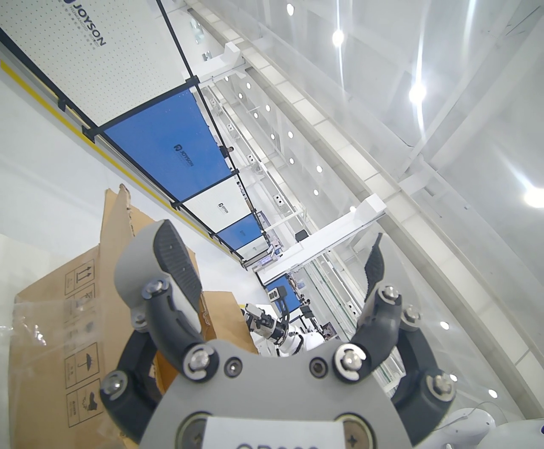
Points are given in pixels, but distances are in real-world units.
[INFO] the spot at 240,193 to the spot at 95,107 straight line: 2.35 meters
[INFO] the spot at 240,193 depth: 3.80 meters
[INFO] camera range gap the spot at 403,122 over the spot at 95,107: 5.33 meters
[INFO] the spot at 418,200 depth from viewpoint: 7.77 meters
